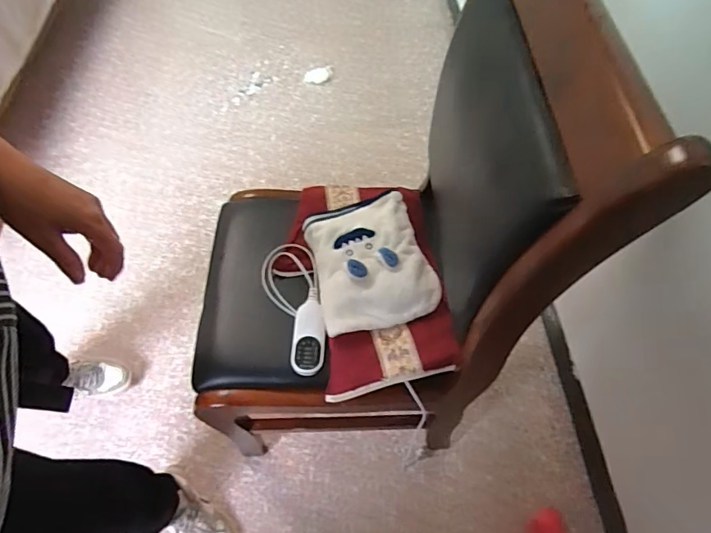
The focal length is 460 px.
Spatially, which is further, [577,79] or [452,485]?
[452,485]

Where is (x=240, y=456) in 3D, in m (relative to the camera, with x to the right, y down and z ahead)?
(-0.262, 0.435, 1.061)

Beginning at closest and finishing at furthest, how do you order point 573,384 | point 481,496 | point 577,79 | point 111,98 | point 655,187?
point 655,187, point 577,79, point 481,496, point 573,384, point 111,98

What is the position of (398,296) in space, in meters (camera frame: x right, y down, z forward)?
(0.066, 0.046, 0.706)

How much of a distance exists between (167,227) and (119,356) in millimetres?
406

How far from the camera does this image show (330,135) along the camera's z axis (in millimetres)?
1555

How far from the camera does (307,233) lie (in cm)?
76.8

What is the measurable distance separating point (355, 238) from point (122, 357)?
802 mm

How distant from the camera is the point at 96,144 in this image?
1592mm

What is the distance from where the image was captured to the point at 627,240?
0.35 metres

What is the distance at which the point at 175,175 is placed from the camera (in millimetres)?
1504

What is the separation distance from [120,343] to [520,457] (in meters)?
1.03

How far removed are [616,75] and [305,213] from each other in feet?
1.77

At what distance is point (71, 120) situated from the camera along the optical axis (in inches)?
64.39

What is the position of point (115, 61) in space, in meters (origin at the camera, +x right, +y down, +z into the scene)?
(-0.917, -0.782, 1.783)

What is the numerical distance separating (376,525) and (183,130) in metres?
1.35

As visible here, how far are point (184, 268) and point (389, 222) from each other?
785 millimetres

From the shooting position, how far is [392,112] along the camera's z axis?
1.59m

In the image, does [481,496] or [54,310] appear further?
[54,310]

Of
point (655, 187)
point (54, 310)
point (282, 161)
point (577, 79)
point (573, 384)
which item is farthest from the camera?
point (282, 161)

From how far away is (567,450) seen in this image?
3.398 ft

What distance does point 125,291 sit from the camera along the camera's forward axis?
1.30 m
